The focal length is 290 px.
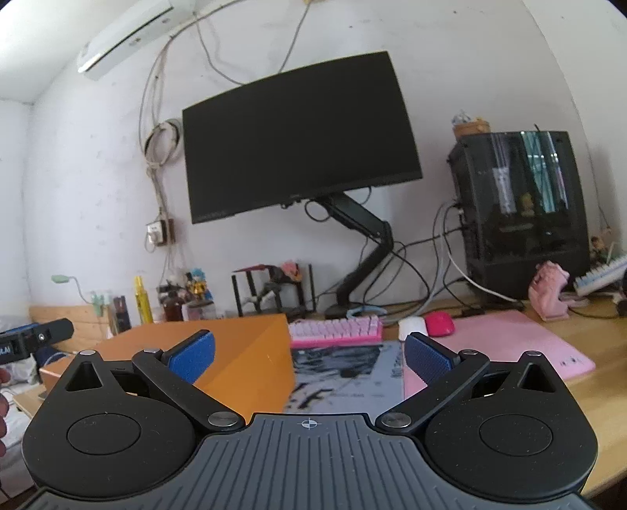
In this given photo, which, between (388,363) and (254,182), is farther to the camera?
(254,182)

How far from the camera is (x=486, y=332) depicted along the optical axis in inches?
19.15

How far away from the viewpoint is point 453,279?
2.620ft

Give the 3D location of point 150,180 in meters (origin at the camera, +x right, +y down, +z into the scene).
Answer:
(-0.686, -0.354, 1.093)

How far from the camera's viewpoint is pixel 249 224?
3.233ft

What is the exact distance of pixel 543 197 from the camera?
57.4 cm

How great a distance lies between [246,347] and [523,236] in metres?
0.698

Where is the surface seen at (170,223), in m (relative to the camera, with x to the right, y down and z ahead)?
(-0.558, -0.157, 1.072)

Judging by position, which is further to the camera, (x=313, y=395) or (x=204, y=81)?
(x=204, y=81)

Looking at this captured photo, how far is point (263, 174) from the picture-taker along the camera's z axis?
0.684 meters

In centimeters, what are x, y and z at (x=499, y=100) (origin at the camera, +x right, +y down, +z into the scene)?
(63.3, -54.6, 72.2)

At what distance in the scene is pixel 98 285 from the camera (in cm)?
126.8

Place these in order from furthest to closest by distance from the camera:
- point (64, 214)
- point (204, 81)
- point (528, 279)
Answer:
point (64, 214) → point (204, 81) → point (528, 279)

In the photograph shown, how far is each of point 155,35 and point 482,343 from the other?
6.016ft

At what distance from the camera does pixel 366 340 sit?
0.584 m

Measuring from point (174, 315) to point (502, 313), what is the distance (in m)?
0.843

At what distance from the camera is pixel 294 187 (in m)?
0.671

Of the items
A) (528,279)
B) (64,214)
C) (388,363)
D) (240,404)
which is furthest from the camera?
(64,214)

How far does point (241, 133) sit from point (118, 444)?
755 mm

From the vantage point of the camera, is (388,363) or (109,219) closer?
(388,363)

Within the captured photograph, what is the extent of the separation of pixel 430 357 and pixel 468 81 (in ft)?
3.394

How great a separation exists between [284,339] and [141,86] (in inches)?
56.50

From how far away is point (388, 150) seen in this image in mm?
612
